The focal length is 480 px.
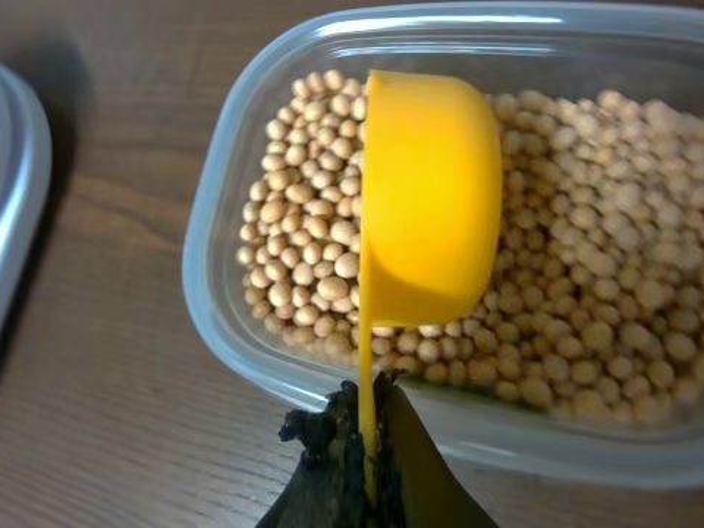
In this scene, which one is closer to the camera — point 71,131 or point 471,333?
point 471,333

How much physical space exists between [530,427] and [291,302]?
74mm

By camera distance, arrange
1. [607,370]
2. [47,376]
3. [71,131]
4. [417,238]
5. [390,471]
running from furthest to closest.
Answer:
[71,131] → [47,376] → [607,370] → [417,238] → [390,471]

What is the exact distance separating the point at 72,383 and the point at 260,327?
5.93 inches

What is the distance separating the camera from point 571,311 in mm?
132

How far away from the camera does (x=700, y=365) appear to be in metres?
0.12

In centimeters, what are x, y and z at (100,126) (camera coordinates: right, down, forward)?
(-14.1, -7.7, 26.6)

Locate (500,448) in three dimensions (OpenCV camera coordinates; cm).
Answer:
(3.5, 4.3, 11.1)

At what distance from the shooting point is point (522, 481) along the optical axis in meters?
0.17

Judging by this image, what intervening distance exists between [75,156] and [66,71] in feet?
0.20

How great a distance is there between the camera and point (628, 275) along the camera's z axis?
0.416 feet

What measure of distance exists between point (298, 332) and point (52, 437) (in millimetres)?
171

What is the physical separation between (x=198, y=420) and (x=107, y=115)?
17.7cm

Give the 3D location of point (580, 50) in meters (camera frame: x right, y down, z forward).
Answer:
(0.063, -0.059, 0.130)

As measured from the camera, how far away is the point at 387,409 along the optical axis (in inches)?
3.18

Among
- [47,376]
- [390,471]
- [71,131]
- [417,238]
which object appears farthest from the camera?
[71,131]

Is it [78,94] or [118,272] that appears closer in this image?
[118,272]

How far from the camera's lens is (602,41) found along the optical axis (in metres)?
0.13

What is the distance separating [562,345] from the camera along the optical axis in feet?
0.42

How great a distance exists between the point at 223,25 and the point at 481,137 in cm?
20.9

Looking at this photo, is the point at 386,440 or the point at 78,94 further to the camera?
the point at 78,94

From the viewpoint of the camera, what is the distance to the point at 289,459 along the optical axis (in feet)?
0.64

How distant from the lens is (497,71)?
144 mm
